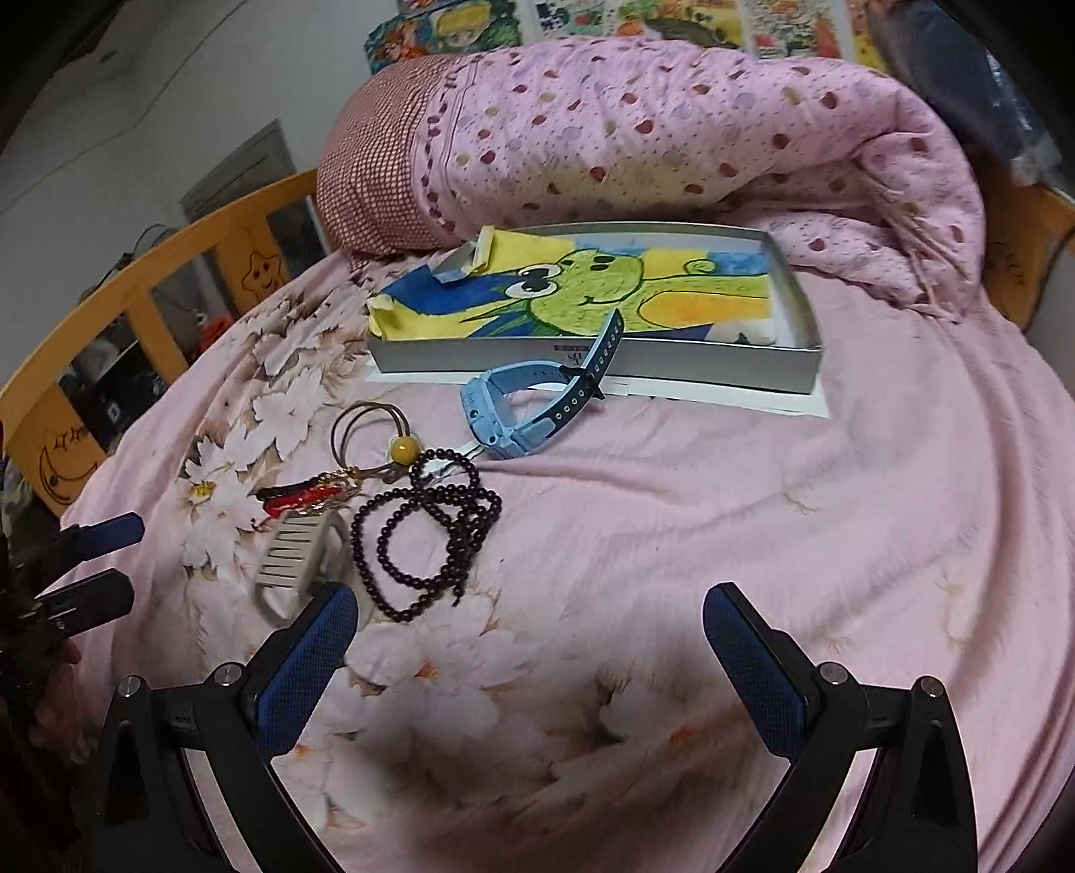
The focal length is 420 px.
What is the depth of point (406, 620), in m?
0.176
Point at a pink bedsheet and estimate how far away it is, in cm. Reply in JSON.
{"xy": [565, 722], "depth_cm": 13.2}
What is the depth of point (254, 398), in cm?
34.3
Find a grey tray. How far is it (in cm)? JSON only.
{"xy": [789, 364], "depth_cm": 21.1}
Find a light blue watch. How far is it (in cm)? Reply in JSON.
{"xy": [487, 407], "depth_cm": 22.0}
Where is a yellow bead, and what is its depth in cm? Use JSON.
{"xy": [404, 450], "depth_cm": 23.6}
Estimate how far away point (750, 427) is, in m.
0.214
